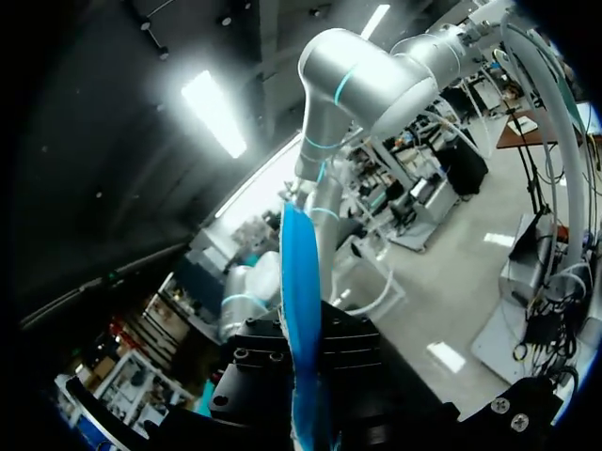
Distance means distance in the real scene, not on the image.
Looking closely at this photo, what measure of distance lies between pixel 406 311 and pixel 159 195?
424.8 centimetres

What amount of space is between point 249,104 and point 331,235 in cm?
343.8

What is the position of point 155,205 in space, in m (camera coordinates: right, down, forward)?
(-3.059, -0.524, 3.156)

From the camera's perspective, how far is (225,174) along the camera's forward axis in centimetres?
459.4

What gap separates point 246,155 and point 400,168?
12.795ft

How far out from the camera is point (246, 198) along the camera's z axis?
4808mm

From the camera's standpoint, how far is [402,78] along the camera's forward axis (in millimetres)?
162

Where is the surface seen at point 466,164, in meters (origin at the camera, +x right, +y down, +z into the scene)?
(1.496, -0.623, 1.345)

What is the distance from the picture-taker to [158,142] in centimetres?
205.1

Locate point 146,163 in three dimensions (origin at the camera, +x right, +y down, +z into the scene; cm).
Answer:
(-240.6, -100.9, 213.1)

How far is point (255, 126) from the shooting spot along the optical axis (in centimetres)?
365.6

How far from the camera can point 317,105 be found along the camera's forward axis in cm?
29.5

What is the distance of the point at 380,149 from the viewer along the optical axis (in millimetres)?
1765

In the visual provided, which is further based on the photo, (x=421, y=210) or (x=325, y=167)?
(x=421, y=210)

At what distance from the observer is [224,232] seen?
4.873 metres

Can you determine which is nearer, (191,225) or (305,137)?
(305,137)

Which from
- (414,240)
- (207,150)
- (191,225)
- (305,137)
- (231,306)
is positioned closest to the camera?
(231,306)

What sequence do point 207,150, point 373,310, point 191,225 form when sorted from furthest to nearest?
1. point 191,225
2. point 207,150
3. point 373,310

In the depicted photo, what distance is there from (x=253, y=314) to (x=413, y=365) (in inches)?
43.07

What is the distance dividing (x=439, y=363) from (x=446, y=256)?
869 millimetres

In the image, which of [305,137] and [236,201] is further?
[236,201]

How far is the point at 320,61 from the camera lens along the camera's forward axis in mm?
192

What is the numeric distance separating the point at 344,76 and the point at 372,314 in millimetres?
1625
